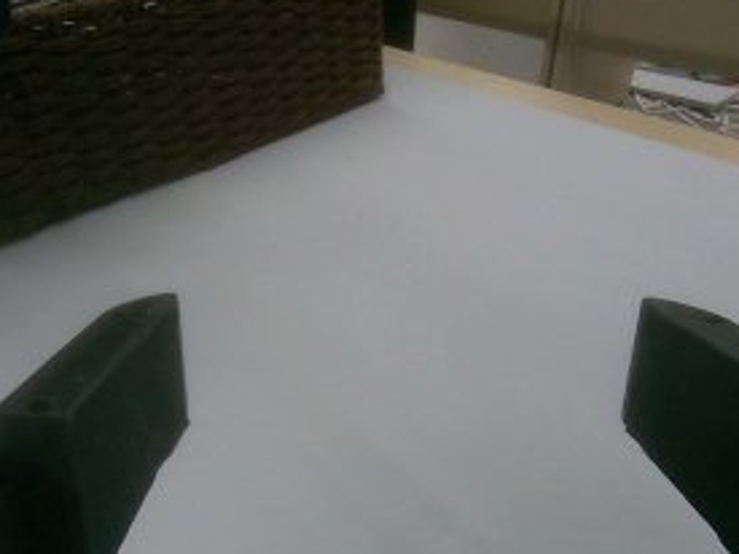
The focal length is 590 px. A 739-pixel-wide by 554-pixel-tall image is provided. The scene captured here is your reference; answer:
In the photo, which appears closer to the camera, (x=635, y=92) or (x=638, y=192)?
(x=638, y=192)

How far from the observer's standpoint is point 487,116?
48.2 centimetres

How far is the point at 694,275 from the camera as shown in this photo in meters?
0.31

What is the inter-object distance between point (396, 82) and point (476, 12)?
153.2 cm

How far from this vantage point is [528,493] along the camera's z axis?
211 mm

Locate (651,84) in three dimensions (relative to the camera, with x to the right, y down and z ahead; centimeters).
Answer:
(106.7, -72.8, 224.8)

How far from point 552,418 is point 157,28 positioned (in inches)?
12.57

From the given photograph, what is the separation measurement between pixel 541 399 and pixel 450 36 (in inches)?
98.68

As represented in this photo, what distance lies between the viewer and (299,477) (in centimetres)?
21.7

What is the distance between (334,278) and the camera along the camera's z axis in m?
0.32

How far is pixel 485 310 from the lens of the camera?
0.957 ft

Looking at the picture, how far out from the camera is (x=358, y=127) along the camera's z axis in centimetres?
47.0

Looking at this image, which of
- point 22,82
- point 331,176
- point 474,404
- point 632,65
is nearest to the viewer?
point 474,404

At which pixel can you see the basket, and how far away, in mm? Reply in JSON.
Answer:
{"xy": [116, 95], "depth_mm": 358}

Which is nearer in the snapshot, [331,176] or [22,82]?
[22,82]

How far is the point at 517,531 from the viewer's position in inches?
7.87

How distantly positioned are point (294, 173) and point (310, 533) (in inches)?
10.56

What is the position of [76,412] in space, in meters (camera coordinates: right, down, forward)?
(-0.033, 0.015, 0.064)
